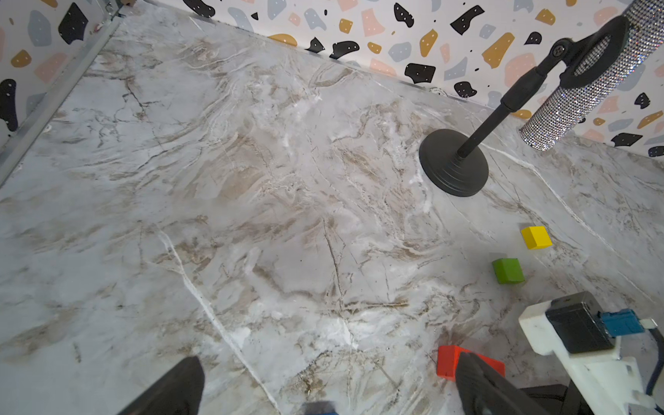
**Question:** Is the surface at column 337, row 48 at a shallower depth than the green cube at column 507, row 270?
A) No
B) Yes
**Answer:** A

**Question:** what depth is the surface at column 519, row 88 at
A) 123.8 centimeters
B) 15.2 centimeters
C) 61.6 centimeters
D) 30.6 centimeters
**Answer:** D

**Question:** Which is nearest the camera out of the surface at column 53, row 285 and the surface at column 524, row 277?
A) the surface at column 524, row 277
B) the surface at column 53, row 285
**Answer:** B

**Question:** Work out how far the surface at column 468, row 57 is from the camera's viewpoint.
A) 96.3 centimeters
B) 12.2 centimeters
C) 48.3 centimeters
D) 24.2 centimeters
**Answer:** C

**Question:** Is the gap between the camera and the surface at column 42, row 76 smaller than 16 centimeters?
A) Yes
B) No
**Answer:** B

